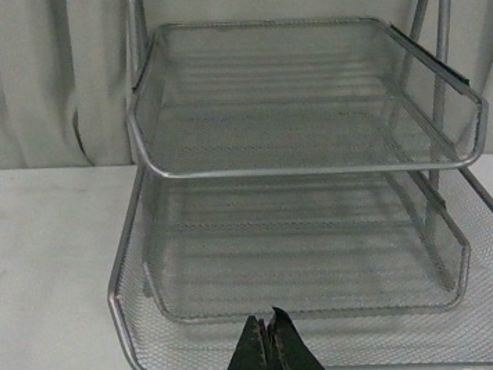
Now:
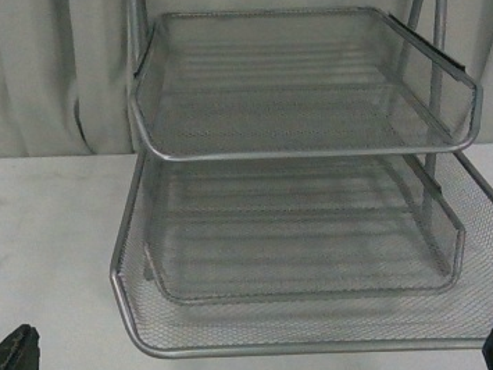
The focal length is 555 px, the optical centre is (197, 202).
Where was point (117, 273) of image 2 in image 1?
[115, 295]
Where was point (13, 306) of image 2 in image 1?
[9, 324]
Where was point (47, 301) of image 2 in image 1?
[45, 318]
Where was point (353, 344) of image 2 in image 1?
[358, 369]
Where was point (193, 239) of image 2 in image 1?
[194, 254]
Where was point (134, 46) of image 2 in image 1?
[132, 59]
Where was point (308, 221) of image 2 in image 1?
[310, 235]
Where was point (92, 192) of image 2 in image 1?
[91, 205]
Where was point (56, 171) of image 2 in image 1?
[55, 184]
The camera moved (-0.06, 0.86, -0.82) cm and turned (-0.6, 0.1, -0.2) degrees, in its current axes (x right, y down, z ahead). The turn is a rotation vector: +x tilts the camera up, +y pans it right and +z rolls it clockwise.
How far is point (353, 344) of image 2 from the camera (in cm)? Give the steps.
Same point in image 1: (358, 369)
Lens distortion: small
Corrected for the turn = (358, 369) rotated by (0.6, -0.1, 0.2) degrees = (356, 363)
Shift in y = 363 - 344 = 19 px
Pixels from centre = 363 - 202 = 161 px
Depth = (focal length * move down - pixels from centre * move ahead) / shift = (555 * 0.86 - 161 * (-0.82)) / 19 = (477.3 - (-132.02)) / 19 = 609.32 / 19 = 32.1 cm
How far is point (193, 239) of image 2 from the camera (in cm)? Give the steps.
Same point in image 1: (194, 254)
Lens distortion: small
Corrected for the turn = (194, 254) rotated by (0.6, -0.1, 0.2) degrees = (193, 248)
Shift in y = 248 - 239 = 9 px, too small to triangulate
Estimated depth ~ 58.5 cm
